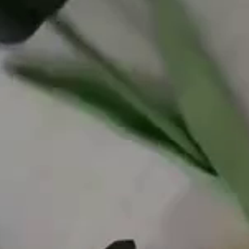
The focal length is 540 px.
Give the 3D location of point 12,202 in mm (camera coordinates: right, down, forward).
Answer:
(-44, 31, 217)

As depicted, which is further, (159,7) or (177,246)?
(177,246)

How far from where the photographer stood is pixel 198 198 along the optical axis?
7.67 inches

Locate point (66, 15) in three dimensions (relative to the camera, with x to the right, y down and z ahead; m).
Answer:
(-0.016, -0.031, 0.162)

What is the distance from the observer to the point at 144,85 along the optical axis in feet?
0.557

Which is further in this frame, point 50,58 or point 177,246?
point 177,246

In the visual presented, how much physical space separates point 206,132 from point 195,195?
0.032 metres

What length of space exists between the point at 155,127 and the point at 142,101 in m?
0.010

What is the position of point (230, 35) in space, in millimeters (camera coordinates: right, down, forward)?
(31, -25, 154)

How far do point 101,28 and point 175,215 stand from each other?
0.079 m

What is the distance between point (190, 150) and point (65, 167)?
0.050 metres

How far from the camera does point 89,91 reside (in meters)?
0.175

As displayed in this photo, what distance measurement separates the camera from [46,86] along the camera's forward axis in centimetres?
17.5

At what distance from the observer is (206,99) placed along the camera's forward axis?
0.551 ft

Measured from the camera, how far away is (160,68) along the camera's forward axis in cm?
16.5

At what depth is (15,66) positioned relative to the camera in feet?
0.581

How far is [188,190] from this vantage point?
7.62 inches

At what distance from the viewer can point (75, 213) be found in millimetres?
213

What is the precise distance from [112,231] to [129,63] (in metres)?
0.080
